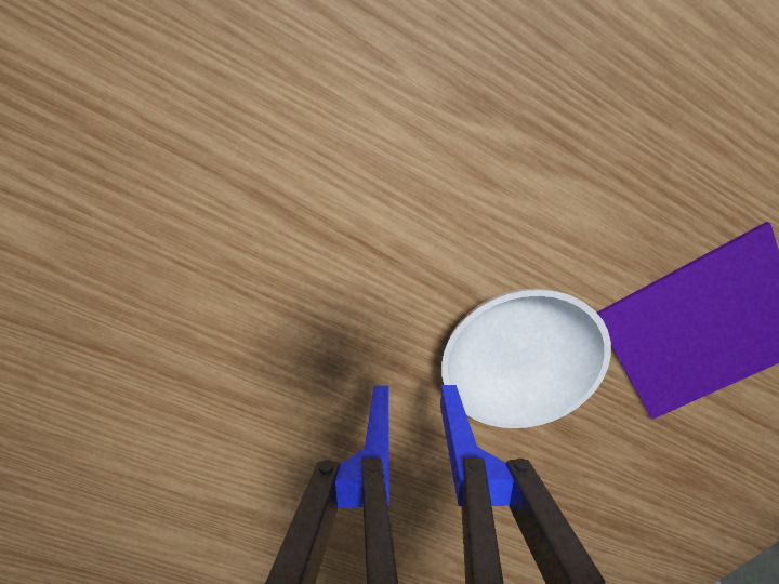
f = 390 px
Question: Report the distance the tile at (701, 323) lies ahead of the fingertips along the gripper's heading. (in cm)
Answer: 4.0

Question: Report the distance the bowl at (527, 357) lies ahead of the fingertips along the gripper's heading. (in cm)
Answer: 4.0

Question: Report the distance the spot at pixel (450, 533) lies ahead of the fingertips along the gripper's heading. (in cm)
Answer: 4.8

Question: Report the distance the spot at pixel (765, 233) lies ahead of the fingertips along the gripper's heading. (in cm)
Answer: 3.9

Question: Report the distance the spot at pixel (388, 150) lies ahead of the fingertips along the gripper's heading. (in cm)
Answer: 4.2

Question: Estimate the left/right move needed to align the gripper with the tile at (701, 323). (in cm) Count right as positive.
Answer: +15.0

